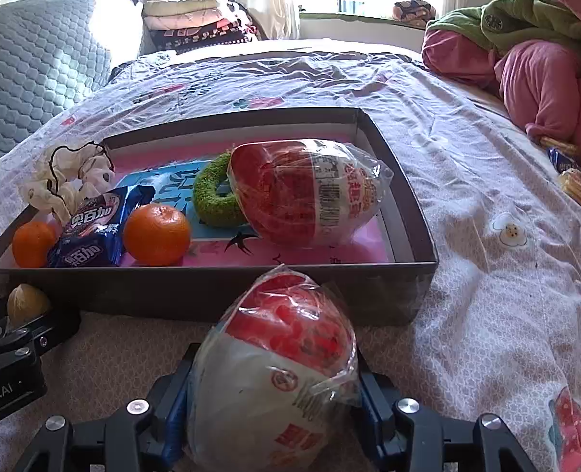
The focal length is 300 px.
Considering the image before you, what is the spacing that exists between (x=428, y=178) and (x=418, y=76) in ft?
1.525

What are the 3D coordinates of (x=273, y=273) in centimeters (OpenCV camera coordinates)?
(-0.5, 1.2, 9.5)

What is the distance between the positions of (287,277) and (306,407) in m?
0.041

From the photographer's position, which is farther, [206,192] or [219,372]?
[206,192]

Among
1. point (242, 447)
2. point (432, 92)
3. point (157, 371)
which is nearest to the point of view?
point (242, 447)

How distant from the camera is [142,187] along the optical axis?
0.186m

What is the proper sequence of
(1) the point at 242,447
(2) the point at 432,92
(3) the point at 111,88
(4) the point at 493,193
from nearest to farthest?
1. (1) the point at 242,447
2. (4) the point at 493,193
3. (2) the point at 432,92
4. (3) the point at 111,88

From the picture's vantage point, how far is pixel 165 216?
0.147m

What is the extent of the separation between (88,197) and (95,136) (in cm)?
25.3

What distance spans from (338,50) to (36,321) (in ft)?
3.286

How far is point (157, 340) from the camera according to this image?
12.2 cm

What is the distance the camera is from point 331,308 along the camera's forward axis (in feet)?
0.284

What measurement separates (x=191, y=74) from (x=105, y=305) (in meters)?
0.682

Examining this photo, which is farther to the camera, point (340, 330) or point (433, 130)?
point (433, 130)

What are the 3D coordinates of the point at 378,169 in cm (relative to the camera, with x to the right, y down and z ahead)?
(4.4, -3.4, 14.2)

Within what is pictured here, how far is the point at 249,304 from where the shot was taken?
0.270 feet

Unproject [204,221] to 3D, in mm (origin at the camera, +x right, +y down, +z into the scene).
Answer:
(-54, -10, 180)

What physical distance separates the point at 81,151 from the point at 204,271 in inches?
8.79

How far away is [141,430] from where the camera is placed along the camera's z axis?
0.057 metres

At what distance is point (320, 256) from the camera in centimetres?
14.9

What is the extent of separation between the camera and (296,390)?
6.7cm

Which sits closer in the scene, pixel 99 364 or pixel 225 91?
pixel 99 364

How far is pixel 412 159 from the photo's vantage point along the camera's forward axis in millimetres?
254
